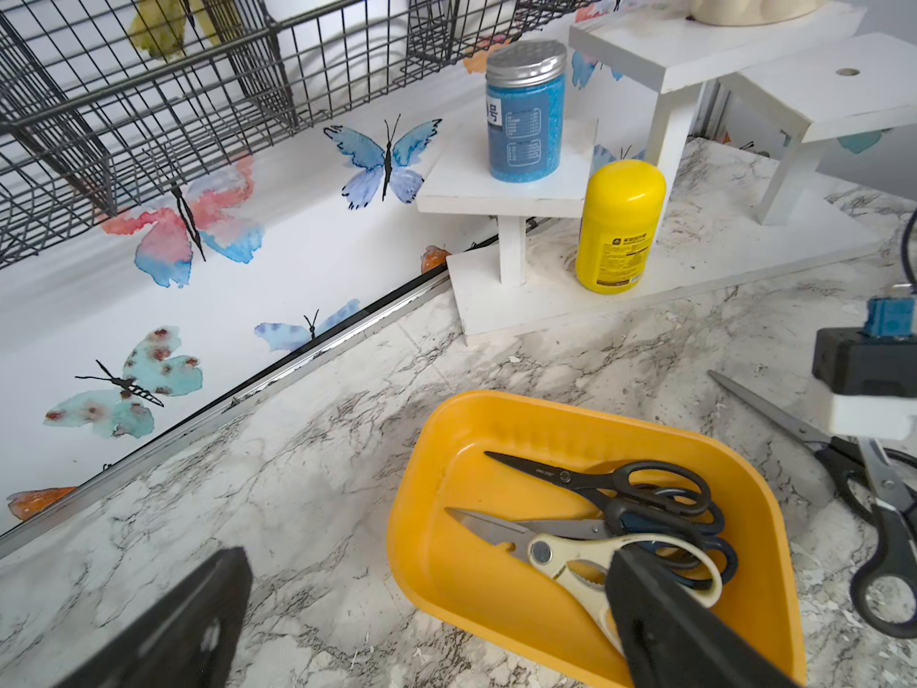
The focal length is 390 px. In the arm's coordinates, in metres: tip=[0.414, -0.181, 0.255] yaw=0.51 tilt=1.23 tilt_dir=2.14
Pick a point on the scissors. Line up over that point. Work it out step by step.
Scissors: pixel (544, 550)
Going straight down, the gripper lands at: (487, 678)
Gap right in the image ≈ 0.053 m
Gap up in the image ≈ 0.072 m
Image right, in the arm's axes = (cos(yaw), sin(yaw)) = (cos(0.51), sin(0.51)) = (0.873, 0.488)
Image up, in the arm's axes = (-sin(yaw), cos(yaw)) = (-0.488, 0.873)
Move = gap right × image right + gap up × image up = 0.053 × (0.873, 0.488) + 0.072 × (-0.488, 0.873) = (0.011, 0.089) m
New position = tip + move = (0.414, -0.181) + (0.011, 0.089) = (0.425, -0.092) m
Distance to move = √(0.011² + 0.089²) = 0.090 m
Already lined up (within 0.02 m)? 0.090 ≥ 0.02, so no
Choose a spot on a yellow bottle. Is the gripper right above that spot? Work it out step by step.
Yellow bottle: pixel (624, 196)
Going straight down, the gripper lands at: (487, 678)
Gap right in the image ≈ 0.173 m
Gap up in the image ≈ 0.320 m
Image right, in the arm's axes = (cos(yaw), sin(yaw)) = (cos(0.51), sin(0.51)) = (0.873, 0.488)
Image up, in the arm's axes = (-sin(yaw), cos(yaw)) = (-0.488, 0.873)
Move = gap right × image right + gap up × image up = 0.173 × (0.873, 0.488) + 0.320 × (-0.488, 0.873) = (-0.005, 0.364) m
New position = tip + move = (0.414, -0.181) + (-0.005, 0.364) = (0.409, 0.183) m
Distance to move = √((-0.005)² + 0.364²) = 0.364 m
Lined up (within 0.02 m)? 0.364 ≥ 0.02, so no
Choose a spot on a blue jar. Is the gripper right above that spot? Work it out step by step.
Blue jar: pixel (525, 84)
Going straight down, the gripper lands at: (487, 678)
Gap right in the image ≈ 0.079 m
Gap up in the image ≈ 0.316 m
Image right, in the arm's axes = (cos(yaw), sin(yaw)) = (cos(0.51), sin(0.51)) = (0.873, 0.488)
Image up, in the arm's axes = (-sin(yaw), cos(yaw)) = (-0.488, 0.873)
Move = gap right × image right + gap up × image up = 0.079 × (0.873, 0.488) + 0.316 × (-0.488, 0.873) = (-0.085, 0.314) m
New position = tip + move = (0.414, -0.181) + (-0.085, 0.314) = (0.329, 0.133) m
Distance to move = √((-0.085)² + 0.314²) = 0.325 m
Lined up (within 0.02 m)? 0.325 ≥ 0.02, so no
